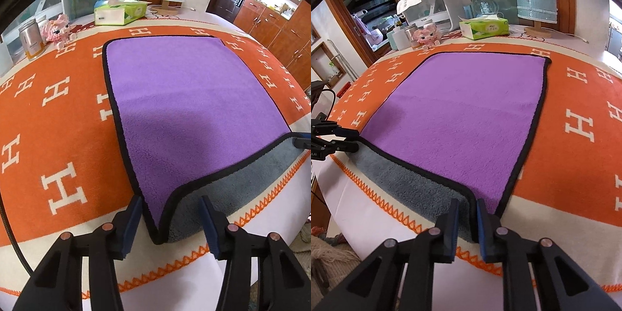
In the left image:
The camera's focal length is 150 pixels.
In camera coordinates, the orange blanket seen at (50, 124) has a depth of 15.1 cm.
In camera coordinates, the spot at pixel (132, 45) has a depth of 21.3 cm.
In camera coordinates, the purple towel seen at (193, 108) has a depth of 17.2 cm.
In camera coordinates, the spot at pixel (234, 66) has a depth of 22.9 cm.
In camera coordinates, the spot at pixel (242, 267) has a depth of 4.2 cm.
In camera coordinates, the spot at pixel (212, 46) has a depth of 24.9 cm.
